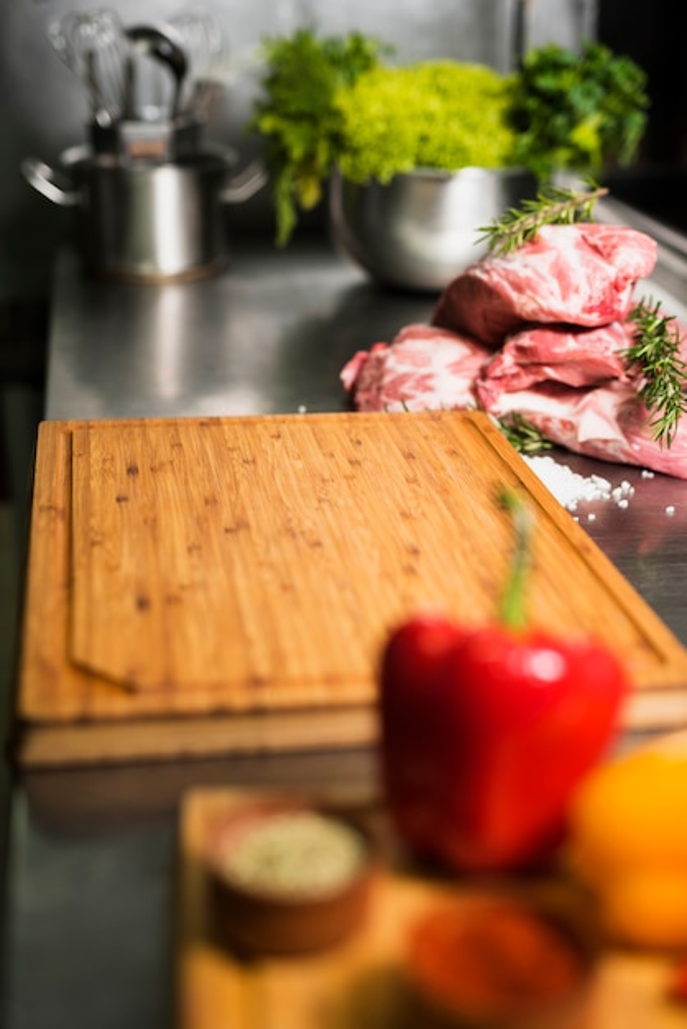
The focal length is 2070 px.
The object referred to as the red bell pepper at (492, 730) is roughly 12.5cm long.
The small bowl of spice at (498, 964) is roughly 6.0cm across.
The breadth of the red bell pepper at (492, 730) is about 7.6cm.
